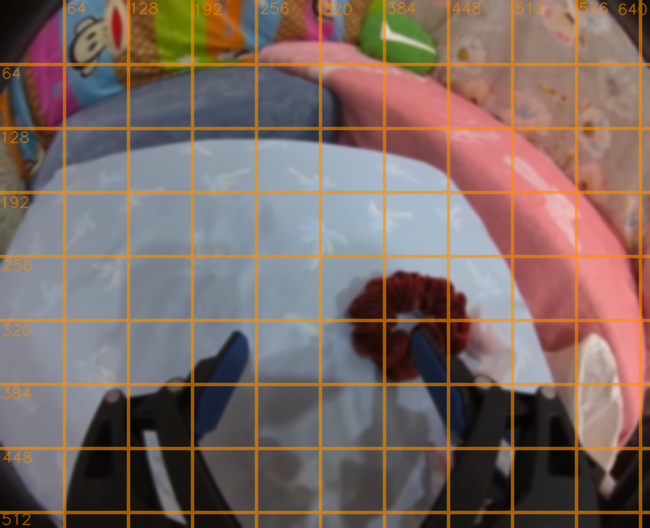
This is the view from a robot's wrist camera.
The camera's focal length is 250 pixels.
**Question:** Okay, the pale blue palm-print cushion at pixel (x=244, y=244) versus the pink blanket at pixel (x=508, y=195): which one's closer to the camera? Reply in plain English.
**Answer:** The pale blue palm-print cushion is closer.

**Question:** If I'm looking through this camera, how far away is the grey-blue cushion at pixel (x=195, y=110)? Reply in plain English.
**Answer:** Somewhere near 34.9 cm.

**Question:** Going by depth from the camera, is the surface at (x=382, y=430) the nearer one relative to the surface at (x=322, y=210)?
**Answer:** Yep.

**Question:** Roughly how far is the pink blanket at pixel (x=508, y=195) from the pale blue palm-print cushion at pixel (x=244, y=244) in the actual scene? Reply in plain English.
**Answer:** About 37.0 cm, straight-line.

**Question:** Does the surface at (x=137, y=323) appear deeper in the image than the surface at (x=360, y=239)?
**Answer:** Nope.

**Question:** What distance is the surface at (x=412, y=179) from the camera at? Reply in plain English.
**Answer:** Its depth is about 29.7 cm.

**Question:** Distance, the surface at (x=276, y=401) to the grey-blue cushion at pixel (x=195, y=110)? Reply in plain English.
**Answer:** ~48.3 cm

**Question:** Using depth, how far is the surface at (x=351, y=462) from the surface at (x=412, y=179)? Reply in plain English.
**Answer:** Roughly 30.6 cm.

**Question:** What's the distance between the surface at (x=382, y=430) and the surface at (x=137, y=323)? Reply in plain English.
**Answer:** roughly 17.4 cm

